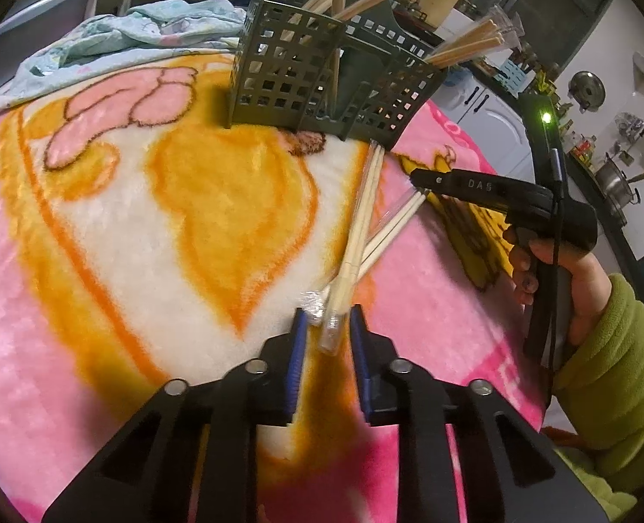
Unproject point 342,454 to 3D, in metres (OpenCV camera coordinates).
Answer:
(0.009, 0.090, 0.100)

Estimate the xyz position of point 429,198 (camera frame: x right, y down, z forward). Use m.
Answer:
(0.106, -0.062, 0.240)

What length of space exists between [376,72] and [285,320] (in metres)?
0.197

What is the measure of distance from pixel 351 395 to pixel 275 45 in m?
0.217

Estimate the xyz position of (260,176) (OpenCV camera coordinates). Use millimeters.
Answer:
(-40, -56, 166)

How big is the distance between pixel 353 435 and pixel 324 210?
0.444 feet

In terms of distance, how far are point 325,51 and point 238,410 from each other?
210 millimetres

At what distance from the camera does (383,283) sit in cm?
16.2

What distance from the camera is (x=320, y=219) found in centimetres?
16.7

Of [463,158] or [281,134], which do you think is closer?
[281,134]

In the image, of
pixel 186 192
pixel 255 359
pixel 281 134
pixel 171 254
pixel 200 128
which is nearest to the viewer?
pixel 255 359

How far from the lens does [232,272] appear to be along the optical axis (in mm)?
127

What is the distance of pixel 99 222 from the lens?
0.105 m

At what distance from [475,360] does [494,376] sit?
0.088 ft

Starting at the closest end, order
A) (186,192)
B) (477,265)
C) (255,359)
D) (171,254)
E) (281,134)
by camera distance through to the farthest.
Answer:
(255,359) < (171,254) < (186,192) < (281,134) < (477,265)

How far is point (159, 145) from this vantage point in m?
0.145

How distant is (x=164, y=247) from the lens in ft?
0.384

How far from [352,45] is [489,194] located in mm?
145

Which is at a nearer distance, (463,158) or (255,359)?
(255,359)

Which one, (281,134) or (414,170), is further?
(414,170)

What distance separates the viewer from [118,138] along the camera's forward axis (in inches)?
5.25

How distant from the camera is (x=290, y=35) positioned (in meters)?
0.131

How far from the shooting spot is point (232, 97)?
165 mm
